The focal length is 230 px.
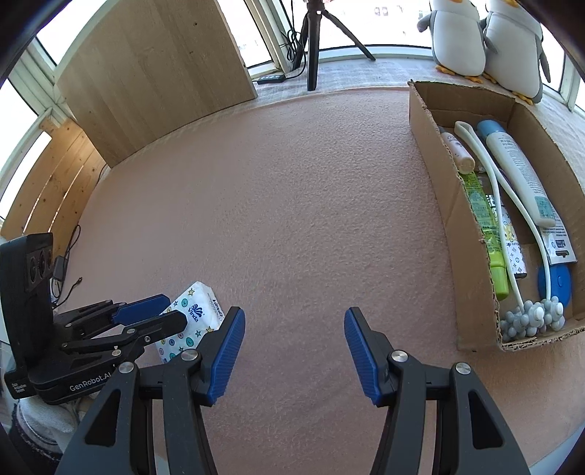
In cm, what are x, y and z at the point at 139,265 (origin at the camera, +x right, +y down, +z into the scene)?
(-21.6, 1.6, 26.4)

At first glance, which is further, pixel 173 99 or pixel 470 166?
pixel 173 99

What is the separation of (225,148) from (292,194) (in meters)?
0.164

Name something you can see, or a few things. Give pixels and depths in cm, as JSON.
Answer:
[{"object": "cardboard box", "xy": [442, 175], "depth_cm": 14.3}]

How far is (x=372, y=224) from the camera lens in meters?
0.187

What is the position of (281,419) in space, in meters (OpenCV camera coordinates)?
(-0.009, 0.130, 0.143)

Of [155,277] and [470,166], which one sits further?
[155,277]

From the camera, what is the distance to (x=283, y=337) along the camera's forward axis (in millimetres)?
172

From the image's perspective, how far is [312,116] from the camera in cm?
27.6

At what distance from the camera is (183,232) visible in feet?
0.840

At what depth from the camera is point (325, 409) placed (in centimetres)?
13.8

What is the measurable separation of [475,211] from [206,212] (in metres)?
0.282

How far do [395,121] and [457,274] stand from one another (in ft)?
0.675

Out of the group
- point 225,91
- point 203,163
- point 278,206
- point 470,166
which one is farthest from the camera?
point 225,91

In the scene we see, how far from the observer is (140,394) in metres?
0.058

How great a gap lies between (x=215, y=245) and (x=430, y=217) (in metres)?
0.214

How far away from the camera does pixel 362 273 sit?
0.173 meters

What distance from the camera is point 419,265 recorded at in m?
0.160
